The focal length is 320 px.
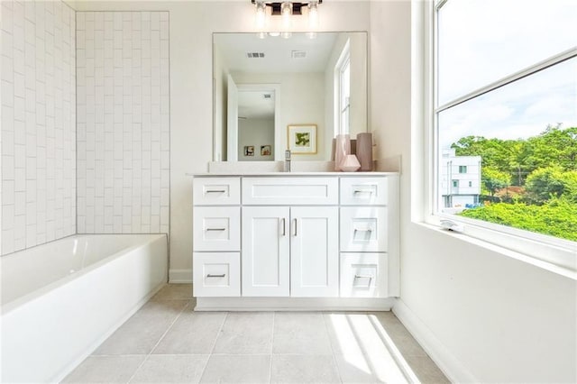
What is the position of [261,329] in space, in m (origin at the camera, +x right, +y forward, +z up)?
(-0.15, 1.73, -0.75)

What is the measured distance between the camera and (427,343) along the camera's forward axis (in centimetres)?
150

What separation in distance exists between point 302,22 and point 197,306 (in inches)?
86.8

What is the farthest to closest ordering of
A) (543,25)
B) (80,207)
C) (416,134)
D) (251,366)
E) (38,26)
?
(80,207) → (38,26) → (416,134) → (251,366) → (543,25)

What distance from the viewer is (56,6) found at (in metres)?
2.28

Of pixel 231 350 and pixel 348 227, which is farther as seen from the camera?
pixel 348 227

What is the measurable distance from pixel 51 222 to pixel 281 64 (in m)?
2.03

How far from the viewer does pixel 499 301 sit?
1.01 metres

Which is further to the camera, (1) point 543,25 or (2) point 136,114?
(2) point 136,114

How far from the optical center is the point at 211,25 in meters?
2.50

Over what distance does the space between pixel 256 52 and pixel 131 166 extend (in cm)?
133

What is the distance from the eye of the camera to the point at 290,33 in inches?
97.0

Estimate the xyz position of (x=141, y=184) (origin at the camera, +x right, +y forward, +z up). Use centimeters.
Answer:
(-117, 254, 6)

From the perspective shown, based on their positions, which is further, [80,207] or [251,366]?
[80,207]

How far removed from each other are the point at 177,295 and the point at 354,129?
1784 mm

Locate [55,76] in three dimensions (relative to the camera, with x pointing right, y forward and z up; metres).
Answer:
(-1.65, 2.26, 0.82)

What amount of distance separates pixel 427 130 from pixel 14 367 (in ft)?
6.43

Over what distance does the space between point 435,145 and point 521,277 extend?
877mm

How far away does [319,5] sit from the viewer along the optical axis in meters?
2.50

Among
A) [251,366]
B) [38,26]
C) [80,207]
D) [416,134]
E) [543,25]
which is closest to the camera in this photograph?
[543,25]

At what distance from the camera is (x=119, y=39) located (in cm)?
250

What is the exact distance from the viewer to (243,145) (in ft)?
8.09

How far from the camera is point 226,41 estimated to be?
98.3 inches
